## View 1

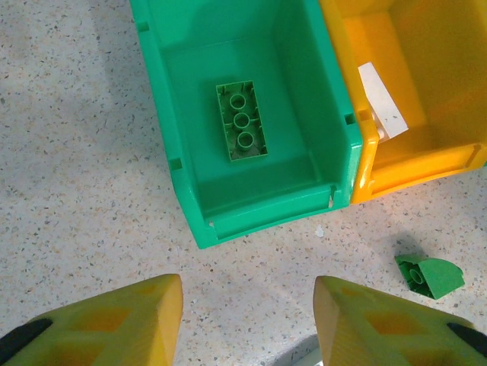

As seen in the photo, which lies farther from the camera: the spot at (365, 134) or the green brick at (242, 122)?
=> the green brick at (242, 122)
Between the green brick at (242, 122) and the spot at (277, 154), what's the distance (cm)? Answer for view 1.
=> around 4.2 cm
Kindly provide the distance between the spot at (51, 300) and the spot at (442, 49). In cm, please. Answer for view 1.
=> around 37.4 cm
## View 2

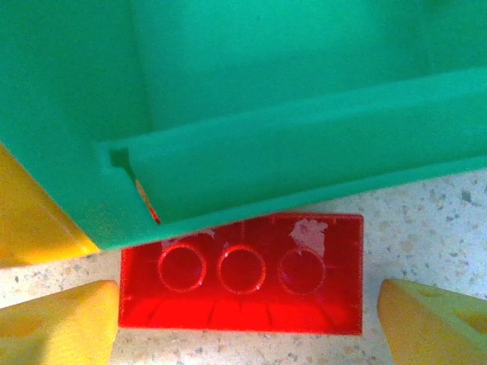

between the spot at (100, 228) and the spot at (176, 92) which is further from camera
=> the spot at (176, 92)
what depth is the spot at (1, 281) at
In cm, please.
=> around 10.1 cm
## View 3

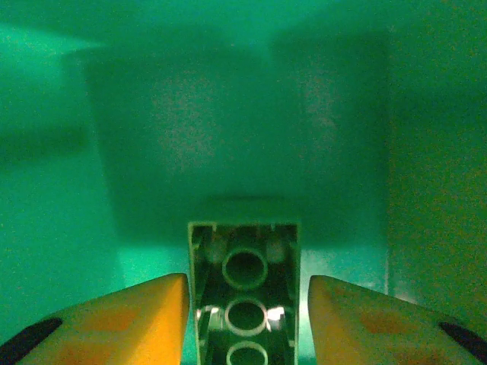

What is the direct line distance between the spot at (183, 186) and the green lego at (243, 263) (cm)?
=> around 3.2 cm
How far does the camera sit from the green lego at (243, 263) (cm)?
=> around 8.8 cm
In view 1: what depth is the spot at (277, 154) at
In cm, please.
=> around 25.7 cm
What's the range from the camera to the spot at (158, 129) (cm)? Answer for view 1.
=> around 25.5 cm
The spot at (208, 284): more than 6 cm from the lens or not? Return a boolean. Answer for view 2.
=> true
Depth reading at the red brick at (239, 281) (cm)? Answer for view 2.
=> around 8.6 cm
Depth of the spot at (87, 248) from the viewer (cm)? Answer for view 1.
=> around 23.8 cm
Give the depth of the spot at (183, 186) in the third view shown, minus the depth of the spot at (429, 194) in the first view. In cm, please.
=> -17.0 cm
